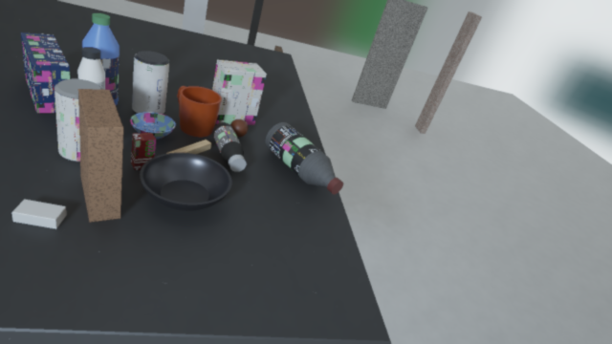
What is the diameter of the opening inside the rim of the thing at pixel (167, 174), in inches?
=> 5 inches
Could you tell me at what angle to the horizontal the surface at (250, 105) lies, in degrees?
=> 90 degrees
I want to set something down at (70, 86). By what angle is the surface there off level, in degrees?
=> 0 degrees
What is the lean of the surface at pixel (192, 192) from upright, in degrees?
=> 90 degrees
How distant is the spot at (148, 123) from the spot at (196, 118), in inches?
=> 4 inches
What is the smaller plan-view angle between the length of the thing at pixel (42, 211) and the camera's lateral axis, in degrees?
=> 2 degrees
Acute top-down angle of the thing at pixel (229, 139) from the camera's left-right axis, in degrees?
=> 67 degrees
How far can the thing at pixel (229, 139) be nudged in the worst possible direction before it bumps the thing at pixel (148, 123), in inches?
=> 3 inches
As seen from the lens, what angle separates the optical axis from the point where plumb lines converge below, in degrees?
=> 59 degrees
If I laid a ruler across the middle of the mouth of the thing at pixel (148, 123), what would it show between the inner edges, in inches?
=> 3 inches
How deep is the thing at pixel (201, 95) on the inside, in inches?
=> 3 inches
